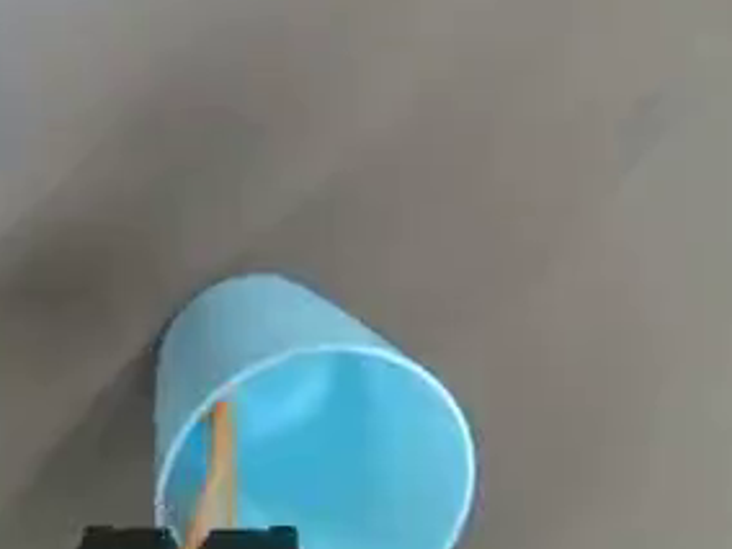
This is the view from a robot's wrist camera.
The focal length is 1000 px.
Input: please estimate depth for point (88, 465)
Measure in m. Digits only.
Output: 0.294
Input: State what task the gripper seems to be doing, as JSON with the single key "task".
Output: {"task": "putting a thin orange object into a blue cup or taking it out"}
Input: i need the depth for point (472, 143)
Measure in m. Digits only.
Output: 0.317
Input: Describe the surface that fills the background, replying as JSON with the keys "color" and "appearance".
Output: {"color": "greyish brown", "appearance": "plain and flat, with soft shadows"}
Input: Report the depth value at point (207, 310). Measure in m. Digits only.
Output: 0.277
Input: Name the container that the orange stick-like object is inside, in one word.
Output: Cup
